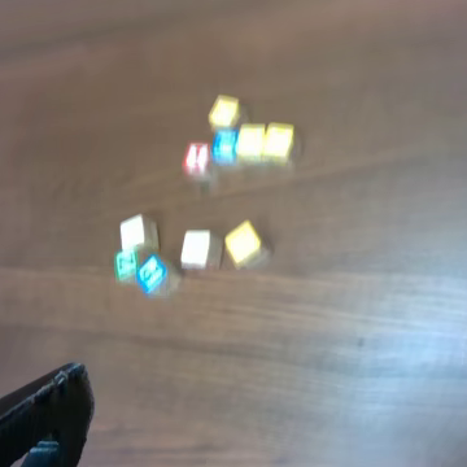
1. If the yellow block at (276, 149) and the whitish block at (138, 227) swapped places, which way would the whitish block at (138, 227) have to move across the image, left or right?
Right
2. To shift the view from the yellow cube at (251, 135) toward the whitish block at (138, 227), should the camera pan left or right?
Left
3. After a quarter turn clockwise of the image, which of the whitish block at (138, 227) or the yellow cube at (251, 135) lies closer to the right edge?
The yellow cube
